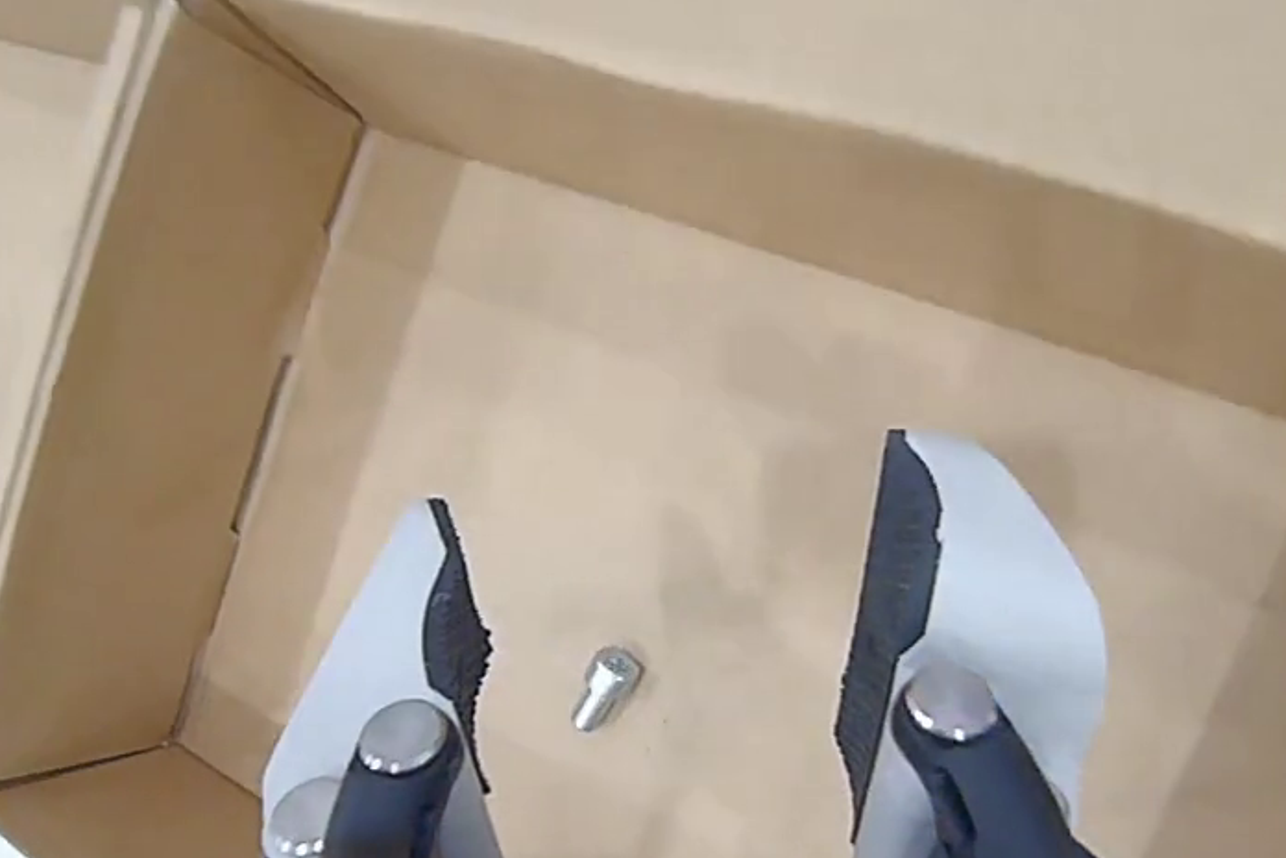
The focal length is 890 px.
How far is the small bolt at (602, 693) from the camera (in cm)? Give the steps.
Actual span: about 2.5 cm
Edges: (580, 731), (629, 650)
Apparent span = sqrt((629 - 580)^2 + (731 - 650)^2) = 95 px
Depth = focal length * actual span / apparent span = 890 * 2.5 / 95 = 23.4 cm
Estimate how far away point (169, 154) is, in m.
0.216
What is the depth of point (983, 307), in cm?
19.8
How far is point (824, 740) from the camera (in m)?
0.214
